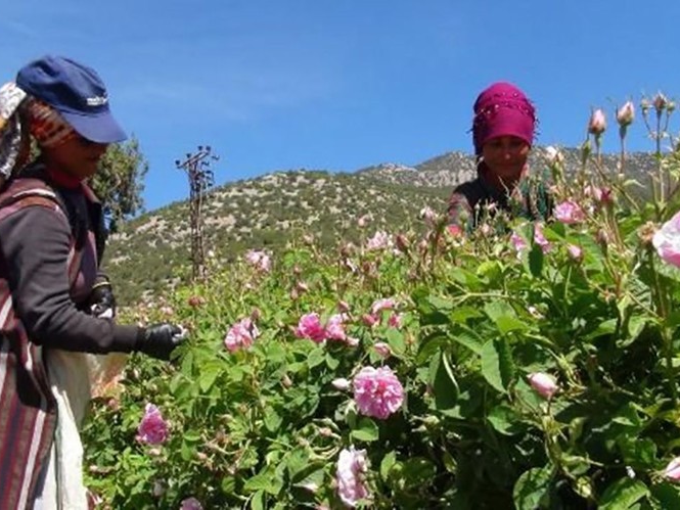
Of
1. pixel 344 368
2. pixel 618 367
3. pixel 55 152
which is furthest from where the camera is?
pixel 55 152

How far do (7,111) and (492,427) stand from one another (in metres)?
1.56

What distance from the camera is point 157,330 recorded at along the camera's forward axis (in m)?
2.40

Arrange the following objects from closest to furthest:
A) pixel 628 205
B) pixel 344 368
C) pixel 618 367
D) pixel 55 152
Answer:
pixel 618 367, pixel 628 205, pixel 344 368, pixel 55 152

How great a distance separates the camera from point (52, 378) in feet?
7.62

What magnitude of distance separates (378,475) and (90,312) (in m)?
1.18

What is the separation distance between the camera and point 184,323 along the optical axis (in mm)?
3412

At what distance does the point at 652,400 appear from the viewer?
4.04 feet

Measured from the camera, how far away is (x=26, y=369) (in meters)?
2.24

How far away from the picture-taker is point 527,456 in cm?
134

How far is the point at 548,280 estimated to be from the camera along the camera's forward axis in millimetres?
1399

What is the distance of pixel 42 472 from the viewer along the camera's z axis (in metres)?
2.30

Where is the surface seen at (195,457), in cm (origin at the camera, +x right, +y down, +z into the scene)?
(-32, 45, 215)

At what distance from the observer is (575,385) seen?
1.24 m

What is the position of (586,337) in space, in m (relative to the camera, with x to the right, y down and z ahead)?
(0.33, 0.11, 1.31)

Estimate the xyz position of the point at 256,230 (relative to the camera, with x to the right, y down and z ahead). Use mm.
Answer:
(-2959, -866, 34373)

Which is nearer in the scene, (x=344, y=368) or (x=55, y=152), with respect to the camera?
(x=344, y=368)

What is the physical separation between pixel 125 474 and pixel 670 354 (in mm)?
2065

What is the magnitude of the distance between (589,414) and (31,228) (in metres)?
1.40

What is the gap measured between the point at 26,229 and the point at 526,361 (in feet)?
4.31

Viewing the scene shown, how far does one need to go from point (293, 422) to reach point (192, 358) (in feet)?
1.15

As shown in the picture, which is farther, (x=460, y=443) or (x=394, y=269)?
(x=394, y=269)

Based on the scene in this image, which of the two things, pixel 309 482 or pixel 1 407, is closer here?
pixel 309 482
